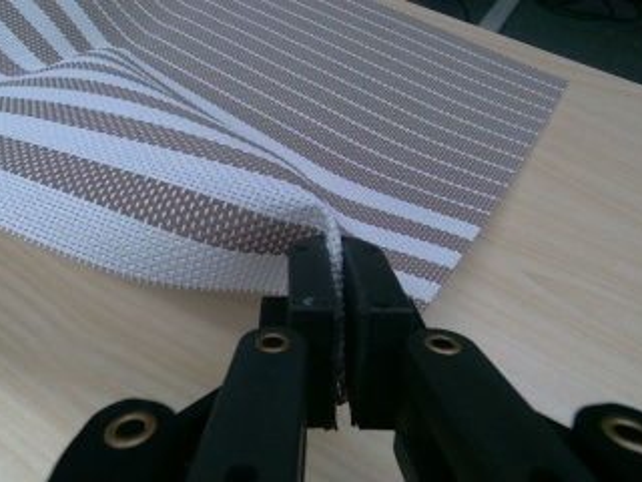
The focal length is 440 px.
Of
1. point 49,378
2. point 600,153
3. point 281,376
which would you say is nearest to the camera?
point 281,376

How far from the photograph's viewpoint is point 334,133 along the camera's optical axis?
0.226 m

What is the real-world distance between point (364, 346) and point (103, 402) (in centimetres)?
11.9

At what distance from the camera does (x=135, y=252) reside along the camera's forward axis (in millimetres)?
105

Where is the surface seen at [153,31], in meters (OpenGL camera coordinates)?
(-0.103, 0.129, -0.260)

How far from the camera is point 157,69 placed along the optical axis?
9.35 inches

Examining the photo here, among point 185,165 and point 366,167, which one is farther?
point 366,167

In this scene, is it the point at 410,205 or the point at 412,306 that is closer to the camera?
the point at 412,306

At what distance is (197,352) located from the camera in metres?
0.162

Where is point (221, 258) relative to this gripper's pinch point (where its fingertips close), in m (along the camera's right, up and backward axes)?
(-0.026, 0.002, 0.000)

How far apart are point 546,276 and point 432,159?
0.254 feet

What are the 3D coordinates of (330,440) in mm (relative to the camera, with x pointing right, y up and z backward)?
(3, -69, -152)

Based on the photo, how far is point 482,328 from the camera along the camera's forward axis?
0.182 meters

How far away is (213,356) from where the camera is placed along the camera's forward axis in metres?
0.162

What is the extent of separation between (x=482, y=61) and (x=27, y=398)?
0.976 feet

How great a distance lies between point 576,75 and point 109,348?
0.305 m

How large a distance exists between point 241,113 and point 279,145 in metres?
0.030

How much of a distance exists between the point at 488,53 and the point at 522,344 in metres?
0.194

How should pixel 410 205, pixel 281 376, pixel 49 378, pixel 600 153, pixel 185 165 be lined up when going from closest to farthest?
pixel 281 376 < pixel 185 165 < pixel 49 378 < pixel 410 205 < pixel 600 153

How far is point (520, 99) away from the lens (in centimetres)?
26.4

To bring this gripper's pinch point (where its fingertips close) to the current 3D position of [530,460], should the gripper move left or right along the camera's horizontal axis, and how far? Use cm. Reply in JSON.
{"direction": "right", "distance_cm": 2.2}

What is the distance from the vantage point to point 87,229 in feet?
0.337

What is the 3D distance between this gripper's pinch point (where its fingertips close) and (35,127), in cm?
9.5

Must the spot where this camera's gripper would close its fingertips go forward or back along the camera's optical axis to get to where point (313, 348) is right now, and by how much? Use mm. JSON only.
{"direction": "back", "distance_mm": 37}

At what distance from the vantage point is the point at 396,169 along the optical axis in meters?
0.222

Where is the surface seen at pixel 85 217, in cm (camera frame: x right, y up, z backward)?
(-5.8, 0.6, -10.3)

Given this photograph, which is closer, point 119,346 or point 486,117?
point 119,346
